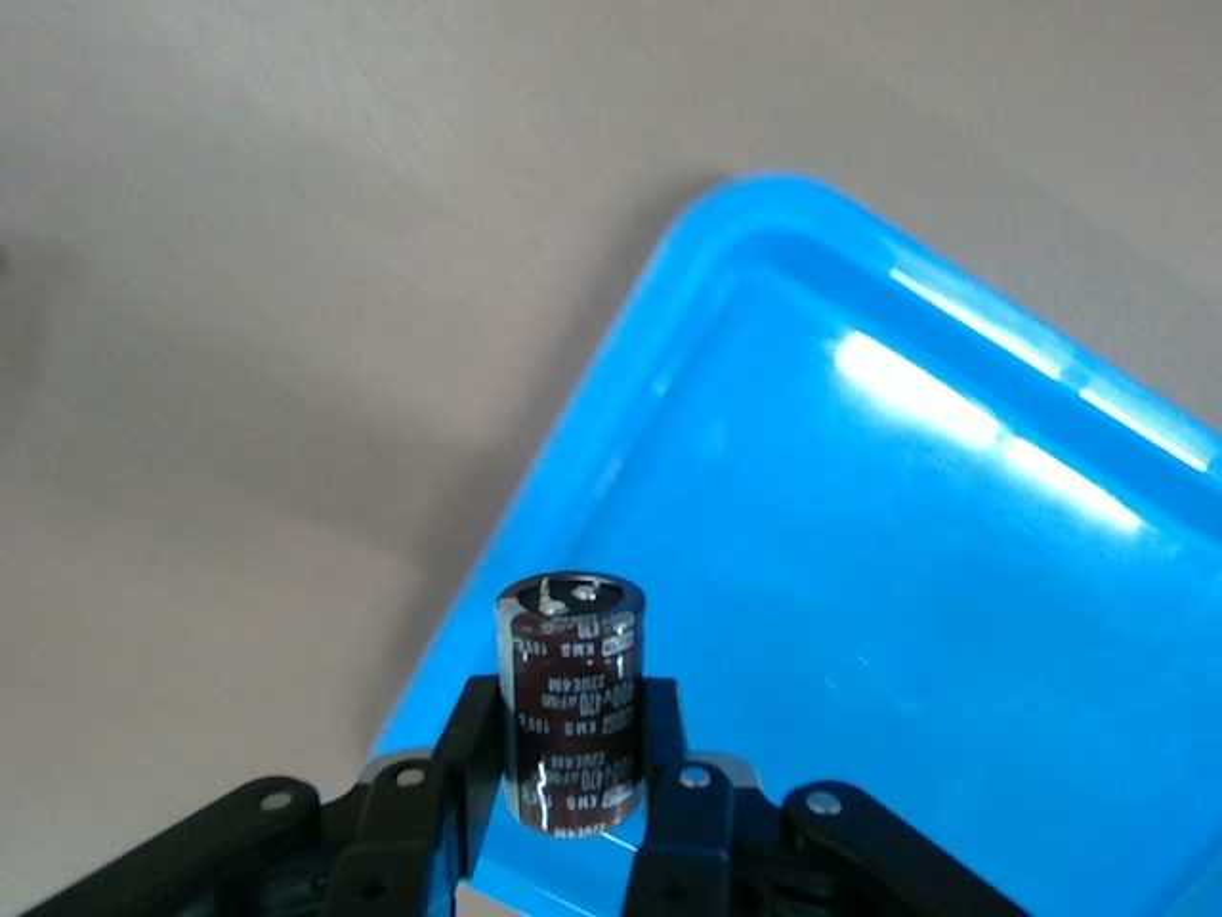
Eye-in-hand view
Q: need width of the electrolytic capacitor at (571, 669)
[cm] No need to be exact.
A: 3 centimetres
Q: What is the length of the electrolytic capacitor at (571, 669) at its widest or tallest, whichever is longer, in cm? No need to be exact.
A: 5 centimetres
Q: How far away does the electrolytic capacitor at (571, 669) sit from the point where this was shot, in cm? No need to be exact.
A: 14 centimetres
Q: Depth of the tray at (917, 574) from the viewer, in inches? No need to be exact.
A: 10 inches
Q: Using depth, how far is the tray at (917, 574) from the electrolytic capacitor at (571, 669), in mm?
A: 170 millimetres
